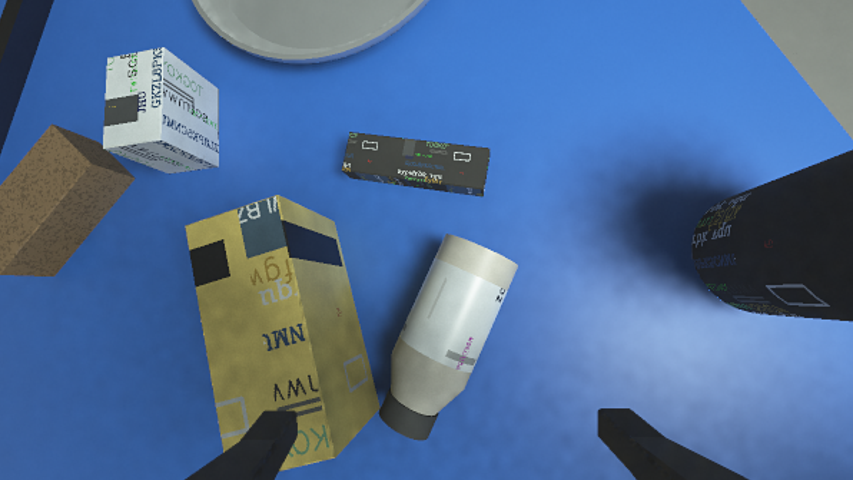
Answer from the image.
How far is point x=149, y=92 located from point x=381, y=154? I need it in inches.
5.7 inches
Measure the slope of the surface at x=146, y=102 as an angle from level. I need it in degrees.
0°
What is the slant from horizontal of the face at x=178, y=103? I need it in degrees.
90°
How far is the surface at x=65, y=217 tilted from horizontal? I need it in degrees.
90°
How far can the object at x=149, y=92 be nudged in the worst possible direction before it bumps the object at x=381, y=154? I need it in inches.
3.9 inches
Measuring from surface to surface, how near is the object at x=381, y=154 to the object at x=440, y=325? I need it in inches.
1.2 inches
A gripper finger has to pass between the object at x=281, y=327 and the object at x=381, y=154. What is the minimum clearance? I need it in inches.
1.2 inches
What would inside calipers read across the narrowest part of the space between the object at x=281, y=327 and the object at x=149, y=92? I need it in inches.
2.7 inches
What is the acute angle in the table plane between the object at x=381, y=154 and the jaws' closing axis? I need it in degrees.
11°
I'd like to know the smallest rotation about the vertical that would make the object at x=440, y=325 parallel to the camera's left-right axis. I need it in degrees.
65°
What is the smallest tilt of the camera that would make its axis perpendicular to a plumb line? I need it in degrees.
79°
